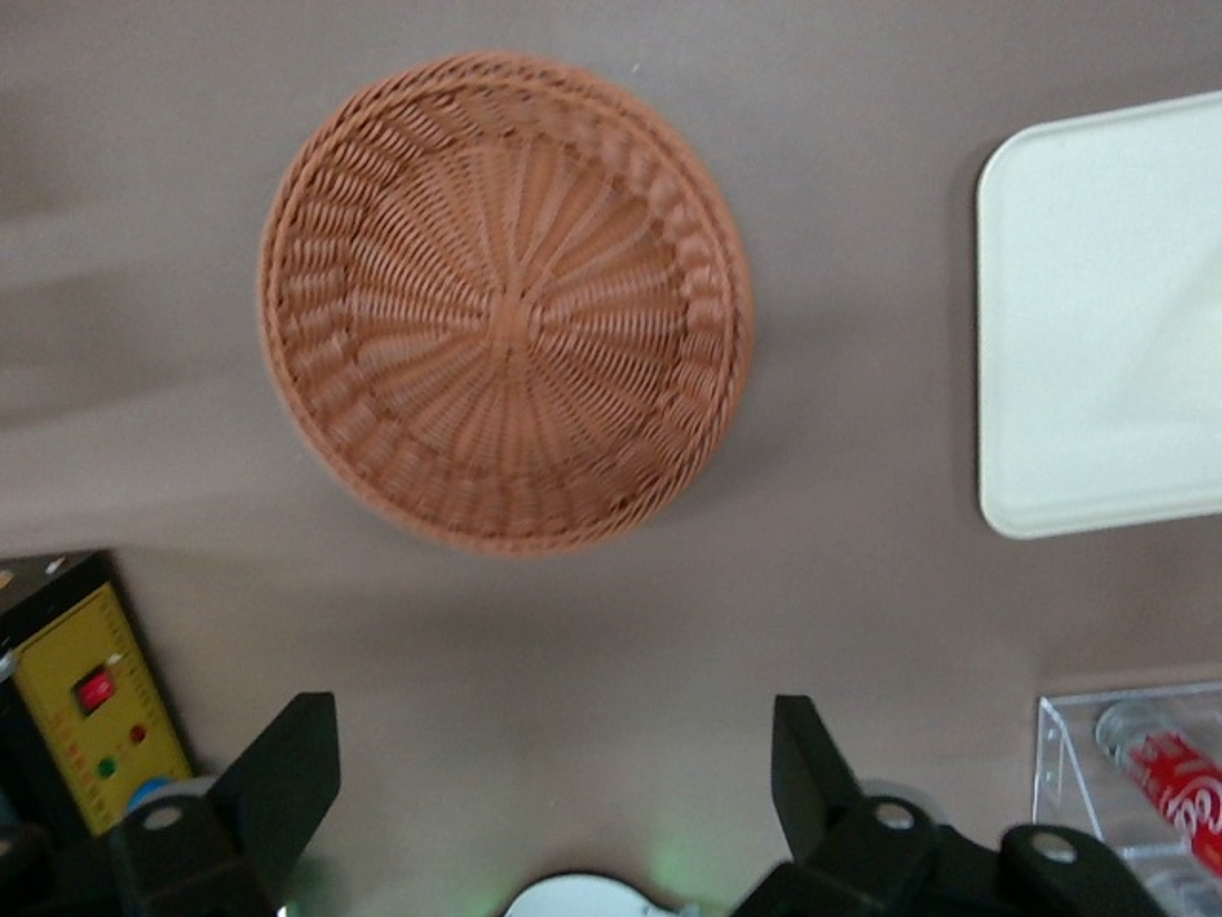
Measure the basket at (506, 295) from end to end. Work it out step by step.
True size ≈ 28.8 cm
Edge pixels: (505, 54), (505, 551)
Size in pixels = 551 − 54 = 497 px
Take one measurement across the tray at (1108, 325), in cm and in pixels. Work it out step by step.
True size ≈ 26.6 cm
Edge pixels: (1098, 115), (1098, 528)
Size in pixels = 528 − 115 = 413 px
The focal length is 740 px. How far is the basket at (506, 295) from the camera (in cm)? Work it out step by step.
Distance from the camera = focal length × true size / size in pixels = 740 × 28.8 / 497 = 42.9 cm
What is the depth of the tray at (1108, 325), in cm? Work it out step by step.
Distance from the camera = focal length × true size / size in pixels = 740 × 26.6 / 413 = 47.7 cm
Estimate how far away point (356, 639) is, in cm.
58.0
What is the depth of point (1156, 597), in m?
0.535
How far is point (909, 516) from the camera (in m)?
0.522
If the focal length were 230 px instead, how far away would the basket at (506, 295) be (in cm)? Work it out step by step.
Distance from the camera = focal length × true size / size in pixels = 230 × 28.8 / 497 = 13.3 cm
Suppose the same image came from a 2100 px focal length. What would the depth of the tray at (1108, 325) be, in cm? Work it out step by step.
Distance from the camera = focal length × true size / size in pixels = 2100 × 26.6 / 413 = 135.3 cm
